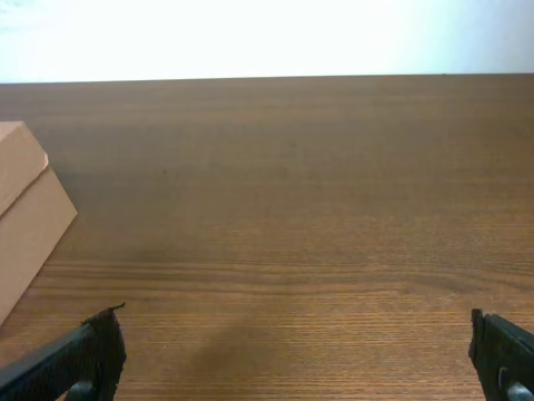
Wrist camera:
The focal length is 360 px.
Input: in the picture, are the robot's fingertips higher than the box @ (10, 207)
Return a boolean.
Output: false
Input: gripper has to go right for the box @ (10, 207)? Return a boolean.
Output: false
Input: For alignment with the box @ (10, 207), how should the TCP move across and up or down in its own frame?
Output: left by 21.6 cm and down by 4.4 cm
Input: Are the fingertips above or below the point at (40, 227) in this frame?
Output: below
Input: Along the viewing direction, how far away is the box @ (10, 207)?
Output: about 26.5 cm
